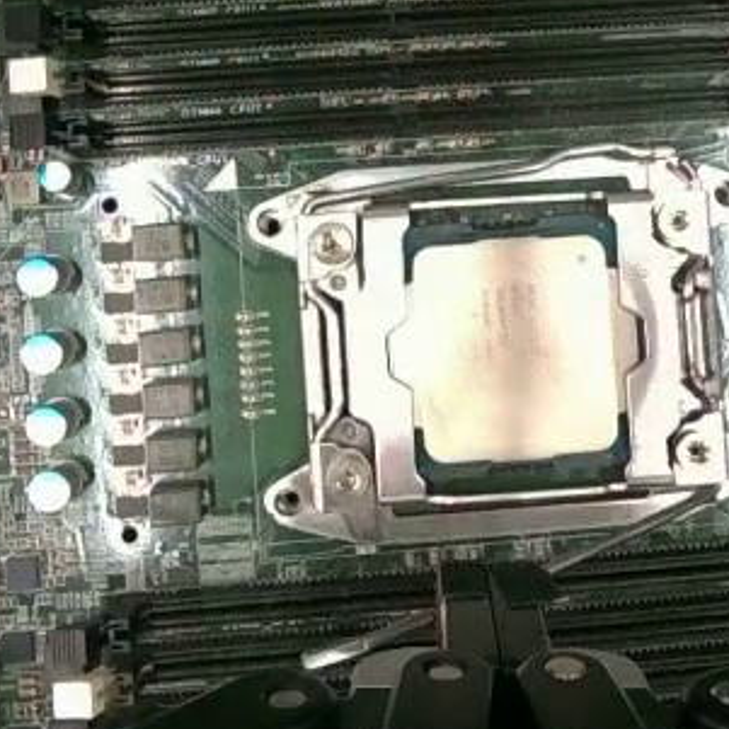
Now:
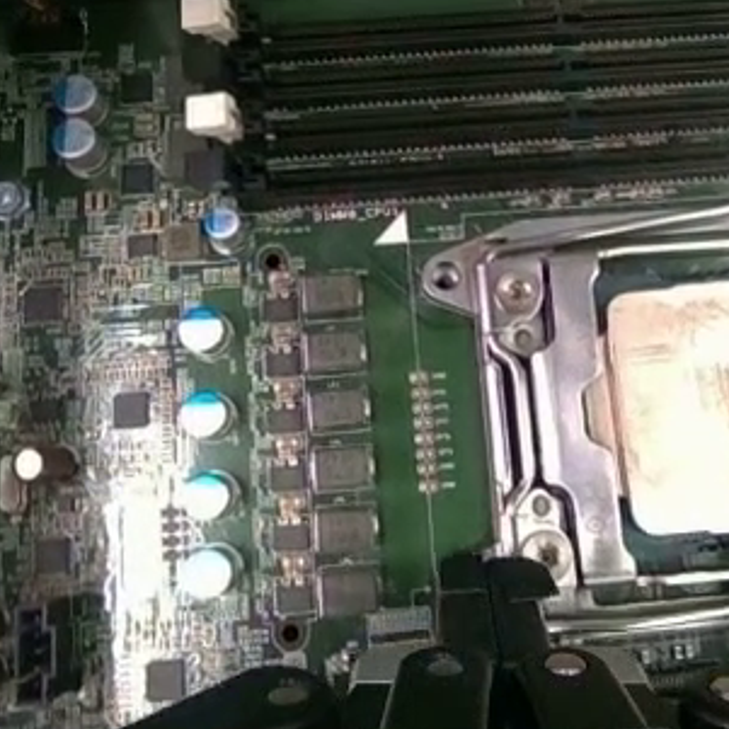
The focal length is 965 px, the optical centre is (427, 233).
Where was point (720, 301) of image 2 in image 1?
[519, 255]
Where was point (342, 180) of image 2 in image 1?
[172, 130]
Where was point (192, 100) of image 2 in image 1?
[14, 64]
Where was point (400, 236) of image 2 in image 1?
[229, 183]
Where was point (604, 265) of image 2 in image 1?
[415, 217]
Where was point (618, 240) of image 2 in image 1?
[431, 194]
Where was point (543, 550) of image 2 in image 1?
[347, 472]
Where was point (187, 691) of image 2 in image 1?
[41, 581]
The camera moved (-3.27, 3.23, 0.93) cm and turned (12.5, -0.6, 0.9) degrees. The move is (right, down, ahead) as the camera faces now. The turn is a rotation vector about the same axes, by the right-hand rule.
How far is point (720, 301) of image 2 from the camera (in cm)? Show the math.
Same point in image 1: (519, 255)
Lens distortion: small
With the camera's turn undone = (519, 255) rotated by (-12.5, 0.6, -0.9) degrees = (534, 469)
Disparity in x = 534 − 720 = -186 px
Pixels from centre = 534 − 427 = 107 px
Depth = (focal length × move right − pixels from centre × move ahead) / disparity = (965 × (-3.27) − 107 × 0.93) / (-186) = (-3155.55 − 99.51) / (-186) = -3255.06 / (-186) = 17.5 cm
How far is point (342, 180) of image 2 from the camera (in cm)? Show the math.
Same point in image 1: (172, 130)
Lens distortion: small
With the camera's turn undone = (172, 130) rotated by (-12.5, 0.6, -0.9) degrees = (183, 345)
Disparity in y = 345 − 180 = 165 px
Pixels from centre = 345 − 233 = 112 px
Depth = (focal length × move down − pixels from centre × move ahead) / disparity = (965 × 3.23 − 112 × 0.93) / 165 = (3116.95 − 104.16) / 165 = 3012.79 / 165 = 18.3 cm
